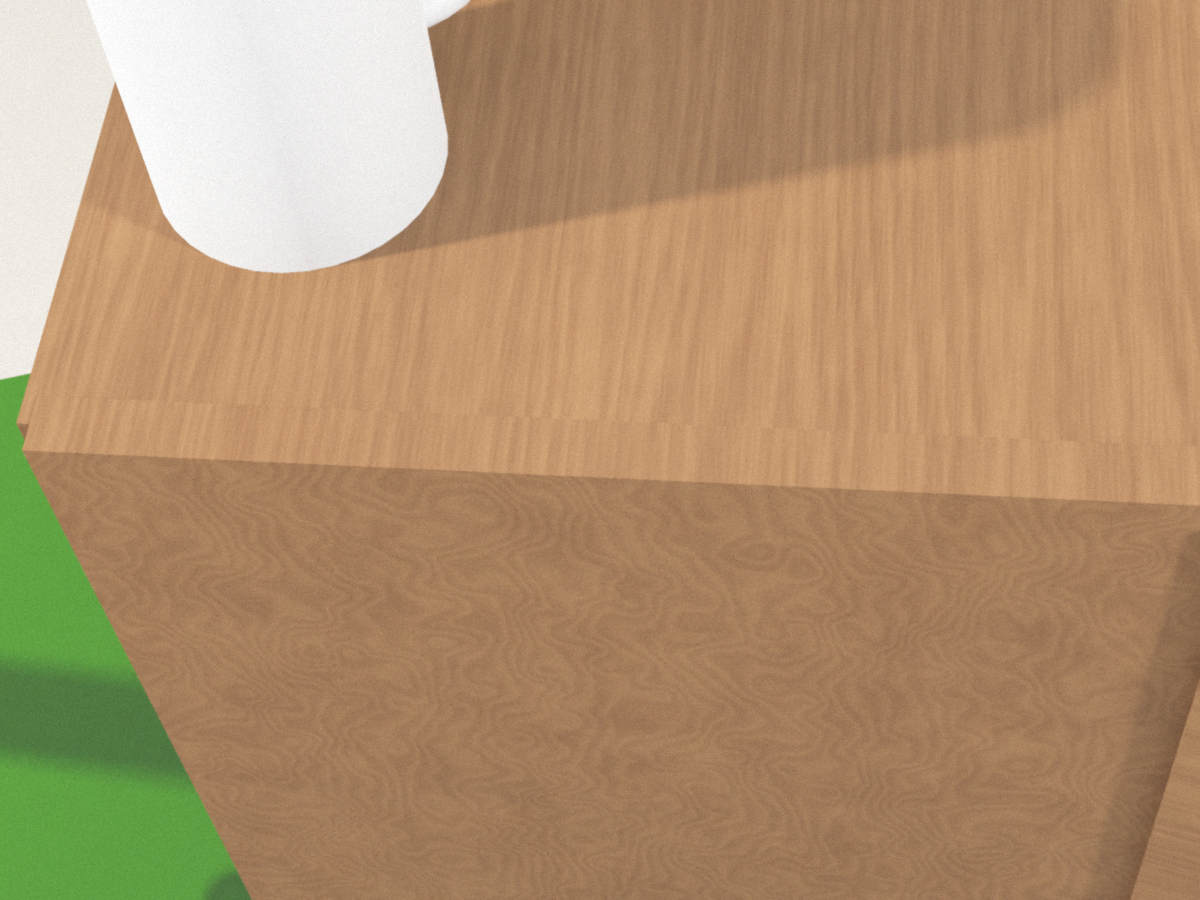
which one closer to camera, the spot at <1173, 845> or the spot at <510, 292>? The spot at <510, 292>.
which one closer to camera, the spot at <680, 815> or the spot at <746, 191>? The spot at <746, 191>.
which one closer to camera, the spot at <82, 28> or the spot at <212, 377>? The spot at <212, 377>.
